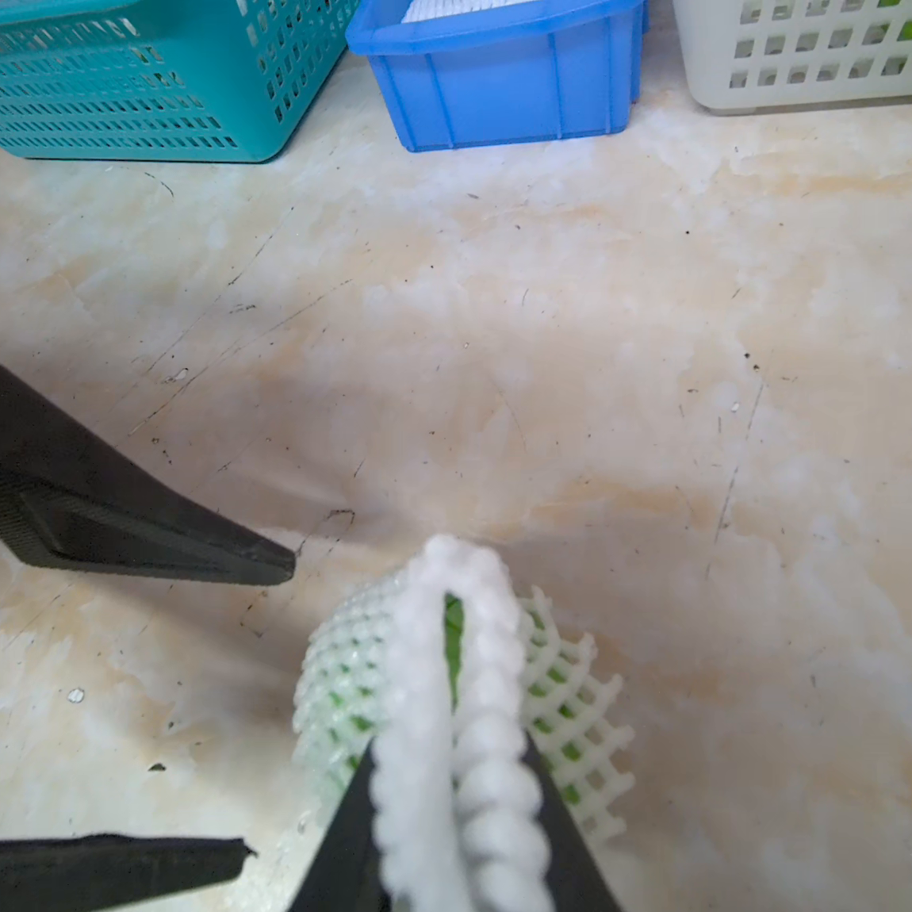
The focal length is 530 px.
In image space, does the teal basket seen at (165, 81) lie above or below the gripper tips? The teal basket seen at (165, 81) appears above the gripper tips in the picture.
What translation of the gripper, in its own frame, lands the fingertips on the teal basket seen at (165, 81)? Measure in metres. Shift 0.148 metres left, 0.133 metres up and 0.275 metres forward.
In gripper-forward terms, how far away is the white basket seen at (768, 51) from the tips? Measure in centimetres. Looks like 19.5 centimetres.
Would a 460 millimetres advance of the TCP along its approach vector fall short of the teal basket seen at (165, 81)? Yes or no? no
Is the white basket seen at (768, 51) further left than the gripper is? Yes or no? no
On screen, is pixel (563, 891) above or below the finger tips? Pixel (563, 891) appears below the finger tips in the photo.
